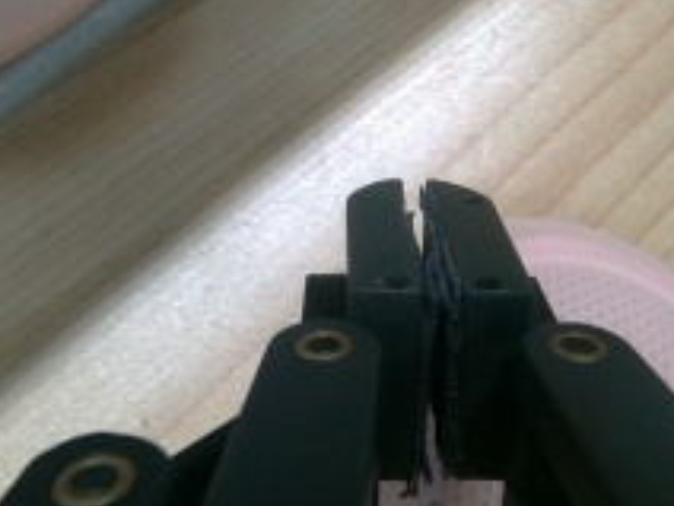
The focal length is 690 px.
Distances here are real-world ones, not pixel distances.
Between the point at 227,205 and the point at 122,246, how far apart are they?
0.073 feet

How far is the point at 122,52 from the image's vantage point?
5.80 inches

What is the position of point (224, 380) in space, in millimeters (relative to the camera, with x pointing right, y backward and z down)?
(-21, -134, 24)

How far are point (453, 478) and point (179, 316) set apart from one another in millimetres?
69

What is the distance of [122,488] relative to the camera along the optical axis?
0.06 m

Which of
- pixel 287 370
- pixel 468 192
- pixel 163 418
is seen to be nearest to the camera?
pixel 287 370

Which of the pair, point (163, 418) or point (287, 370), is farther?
point (163, 418)

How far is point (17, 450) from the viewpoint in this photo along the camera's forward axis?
0.13 m

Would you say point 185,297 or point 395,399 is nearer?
point 395,399

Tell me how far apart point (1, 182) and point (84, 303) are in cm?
3.0

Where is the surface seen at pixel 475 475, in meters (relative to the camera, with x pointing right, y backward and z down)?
(0.017, -0.085, 0.028)

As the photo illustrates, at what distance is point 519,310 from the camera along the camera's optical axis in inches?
3.15

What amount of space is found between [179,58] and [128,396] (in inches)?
2.76

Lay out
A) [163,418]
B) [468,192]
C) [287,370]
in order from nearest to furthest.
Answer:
[287,370] → [468,192] → [163,418]

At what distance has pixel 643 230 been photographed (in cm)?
14.2

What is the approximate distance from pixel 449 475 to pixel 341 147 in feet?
0.25

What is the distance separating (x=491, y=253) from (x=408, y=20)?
0.08 m

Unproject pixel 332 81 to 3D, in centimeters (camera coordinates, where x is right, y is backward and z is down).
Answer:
(-0.1, -14.8, -3.7)

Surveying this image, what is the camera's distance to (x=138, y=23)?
0.15 meters

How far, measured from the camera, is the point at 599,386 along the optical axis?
0.07 metres

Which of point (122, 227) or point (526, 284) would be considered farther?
point (122, 227)

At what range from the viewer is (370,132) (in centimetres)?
14.5

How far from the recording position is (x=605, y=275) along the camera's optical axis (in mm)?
111
